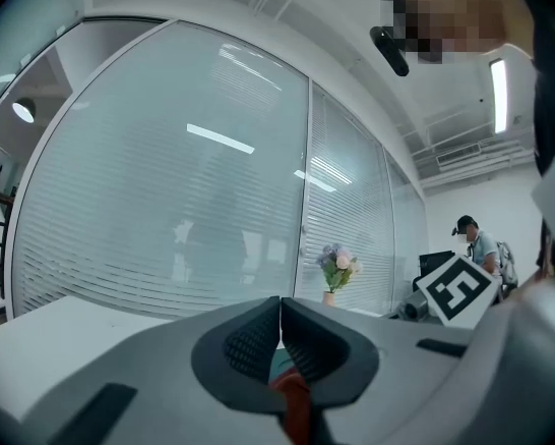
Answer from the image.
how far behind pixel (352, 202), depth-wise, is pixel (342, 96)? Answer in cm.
around 23.4 cm
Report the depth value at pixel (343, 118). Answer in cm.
around 101.3 cm
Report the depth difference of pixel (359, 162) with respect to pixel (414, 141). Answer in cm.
around -109.1 cm
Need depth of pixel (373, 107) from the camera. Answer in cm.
around 155.1 cm
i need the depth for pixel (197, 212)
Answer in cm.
around 45.6 cm
